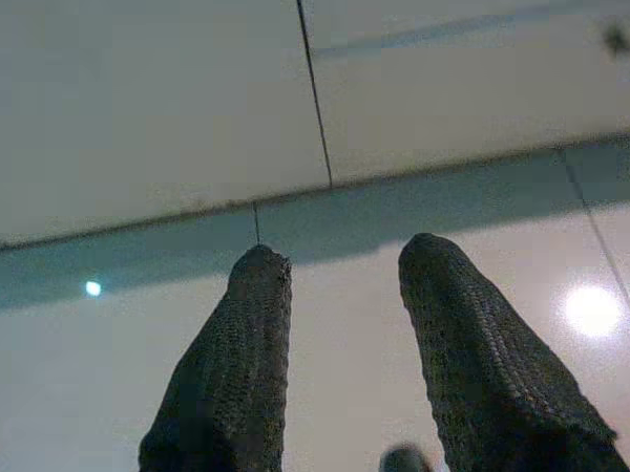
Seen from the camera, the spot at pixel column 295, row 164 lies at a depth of 0.67 m.
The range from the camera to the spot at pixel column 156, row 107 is 0.51 m.
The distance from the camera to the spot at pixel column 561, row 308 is 0.67 m.
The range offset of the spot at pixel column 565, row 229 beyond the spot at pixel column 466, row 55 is 0.24 m.
